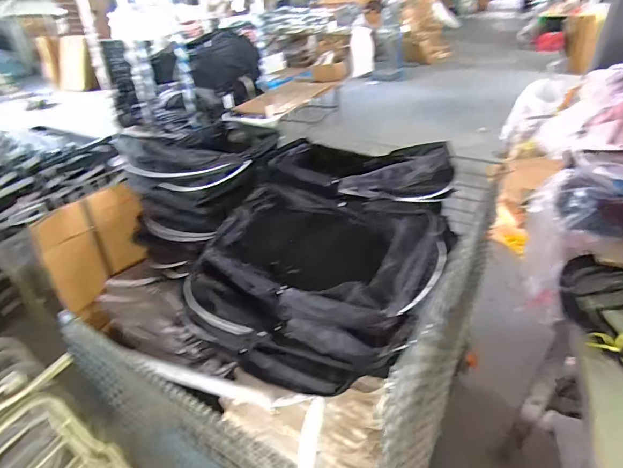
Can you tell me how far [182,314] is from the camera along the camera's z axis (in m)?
1.157

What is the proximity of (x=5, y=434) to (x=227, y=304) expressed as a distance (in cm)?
79.7

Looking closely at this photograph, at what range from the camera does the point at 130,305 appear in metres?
1.349

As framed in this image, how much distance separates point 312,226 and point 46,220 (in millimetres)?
887

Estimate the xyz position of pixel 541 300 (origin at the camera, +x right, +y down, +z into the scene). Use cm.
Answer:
(76.3, 22.2, 128.7)

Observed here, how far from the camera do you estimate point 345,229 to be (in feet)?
3.477

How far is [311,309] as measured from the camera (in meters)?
0.900

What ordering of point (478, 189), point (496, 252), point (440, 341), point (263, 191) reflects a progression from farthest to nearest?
point (496, 252)
point (478, 189)
point (263, 191)
point (440, 341)

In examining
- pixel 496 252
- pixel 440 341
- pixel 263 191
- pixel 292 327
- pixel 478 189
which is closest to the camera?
pixel 440 341

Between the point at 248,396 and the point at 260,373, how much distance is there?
5.33 inches

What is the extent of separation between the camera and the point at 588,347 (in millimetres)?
830

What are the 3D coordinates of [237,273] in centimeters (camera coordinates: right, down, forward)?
(-19.6, 10.4, 102.2)

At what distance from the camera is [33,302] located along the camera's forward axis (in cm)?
200.7

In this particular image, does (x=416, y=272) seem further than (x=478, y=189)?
No

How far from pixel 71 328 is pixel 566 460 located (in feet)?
5.828

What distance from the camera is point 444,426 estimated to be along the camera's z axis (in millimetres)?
1285

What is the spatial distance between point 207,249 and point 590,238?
44.91 inches

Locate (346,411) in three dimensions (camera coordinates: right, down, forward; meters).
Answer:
(0.091, 0.459, 1.002)

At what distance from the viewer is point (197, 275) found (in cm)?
107.3

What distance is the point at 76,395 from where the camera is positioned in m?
1.380

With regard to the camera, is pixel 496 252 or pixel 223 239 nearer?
pixel 223 239

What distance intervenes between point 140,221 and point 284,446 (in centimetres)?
88.6

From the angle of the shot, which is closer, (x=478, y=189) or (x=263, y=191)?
(x=263, y=191)
